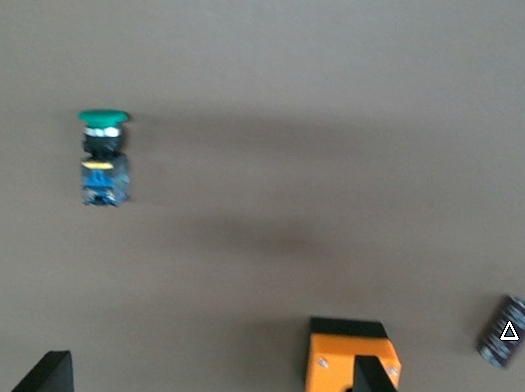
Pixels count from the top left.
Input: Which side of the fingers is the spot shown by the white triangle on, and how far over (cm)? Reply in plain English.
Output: For the fingers to line up with the spot shown by the white triangle, the hand should shift 25.0 cm right.
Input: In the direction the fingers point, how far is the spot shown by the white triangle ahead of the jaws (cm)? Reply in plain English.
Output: The forward distance from the fingertips along the tool axis to the spot shown by the white triangle is 25.5 cm.
